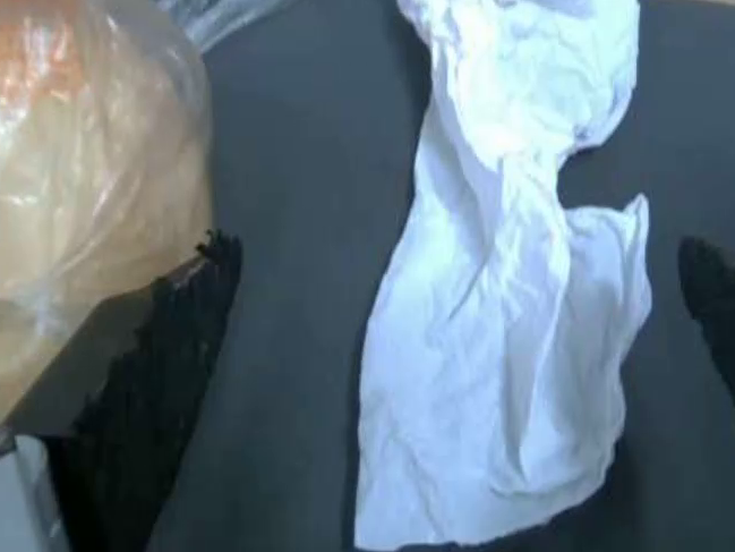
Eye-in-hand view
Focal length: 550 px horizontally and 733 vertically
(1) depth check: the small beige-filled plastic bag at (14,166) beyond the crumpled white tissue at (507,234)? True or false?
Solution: False
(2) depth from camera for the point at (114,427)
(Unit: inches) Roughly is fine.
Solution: 3 inches
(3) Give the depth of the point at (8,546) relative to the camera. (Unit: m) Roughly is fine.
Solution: 0.07 metres
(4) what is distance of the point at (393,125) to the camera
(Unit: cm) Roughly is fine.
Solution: 18 centimetres
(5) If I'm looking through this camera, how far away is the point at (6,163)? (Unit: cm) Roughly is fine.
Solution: 10 centimetres
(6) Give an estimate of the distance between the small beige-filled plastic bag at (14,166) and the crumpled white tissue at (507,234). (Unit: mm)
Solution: 104 millimetres
